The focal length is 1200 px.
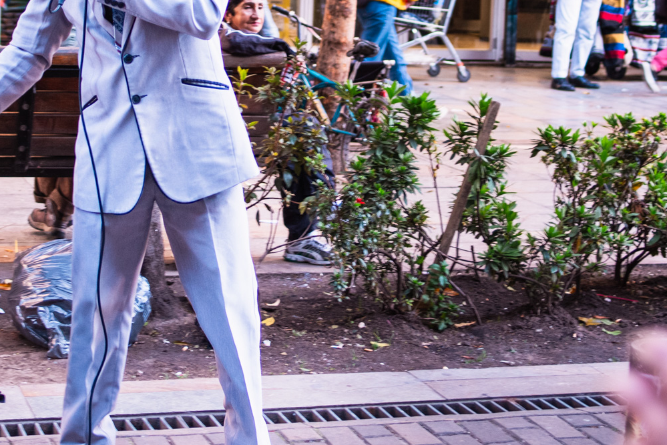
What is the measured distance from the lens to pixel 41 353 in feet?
17.8

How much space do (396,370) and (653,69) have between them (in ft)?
38.8

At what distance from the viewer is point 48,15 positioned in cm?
393

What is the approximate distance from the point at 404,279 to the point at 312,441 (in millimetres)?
1627

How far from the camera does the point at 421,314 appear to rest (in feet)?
20.3

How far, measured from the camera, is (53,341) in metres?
5.36

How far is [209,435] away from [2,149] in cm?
232

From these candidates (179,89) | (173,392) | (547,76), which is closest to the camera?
(179,89)

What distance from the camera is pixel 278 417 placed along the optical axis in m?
4.85

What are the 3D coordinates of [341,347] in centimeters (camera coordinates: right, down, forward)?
(3, 59, 576)

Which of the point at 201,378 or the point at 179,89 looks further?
the point at 201,378

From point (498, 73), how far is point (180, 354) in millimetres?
12295

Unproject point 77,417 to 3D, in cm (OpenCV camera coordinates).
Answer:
(-84, 64, 392)

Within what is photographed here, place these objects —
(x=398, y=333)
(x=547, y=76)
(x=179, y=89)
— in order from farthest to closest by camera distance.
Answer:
(x=547, y=76), (x=398, y=333), (x=179, y=89)

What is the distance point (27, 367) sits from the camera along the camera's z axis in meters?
5.24

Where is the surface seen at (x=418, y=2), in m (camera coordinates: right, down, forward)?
(1.14, -2.96, 16.15)

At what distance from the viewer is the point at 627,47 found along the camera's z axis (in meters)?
16.6

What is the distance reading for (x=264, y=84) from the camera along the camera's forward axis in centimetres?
670

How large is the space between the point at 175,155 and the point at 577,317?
10.6 ft

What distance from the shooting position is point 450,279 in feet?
20.3

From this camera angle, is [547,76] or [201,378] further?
[547,76]

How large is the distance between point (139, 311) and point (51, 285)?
44cm

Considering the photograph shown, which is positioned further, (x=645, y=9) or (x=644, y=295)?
(x=645, y=9)
